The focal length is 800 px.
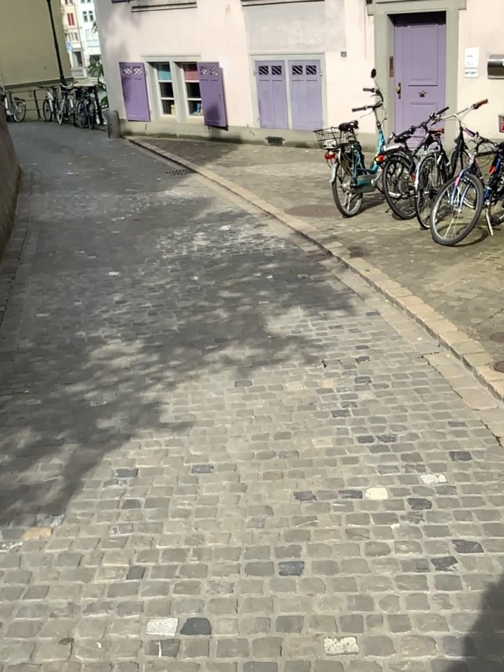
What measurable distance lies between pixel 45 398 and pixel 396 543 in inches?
90.1

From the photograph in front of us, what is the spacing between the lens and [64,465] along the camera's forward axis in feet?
11.7

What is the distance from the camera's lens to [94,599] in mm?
2583

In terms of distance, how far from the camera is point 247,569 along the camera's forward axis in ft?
8.90

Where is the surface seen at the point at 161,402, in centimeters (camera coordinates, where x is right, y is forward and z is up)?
(-48, 424, -35)

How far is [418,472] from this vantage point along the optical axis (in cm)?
334

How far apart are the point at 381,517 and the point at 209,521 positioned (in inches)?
25.9

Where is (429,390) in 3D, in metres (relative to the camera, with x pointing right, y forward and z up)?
(0.94, 4.16, -0.29)

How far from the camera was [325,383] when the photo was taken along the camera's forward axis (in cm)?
435

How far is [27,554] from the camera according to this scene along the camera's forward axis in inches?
113

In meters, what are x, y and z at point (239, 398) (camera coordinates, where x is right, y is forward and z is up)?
(-0.07, 4.22, -0.33)

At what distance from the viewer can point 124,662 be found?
2.28 meters

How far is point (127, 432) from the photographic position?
390 cm

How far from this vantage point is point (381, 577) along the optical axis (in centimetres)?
264
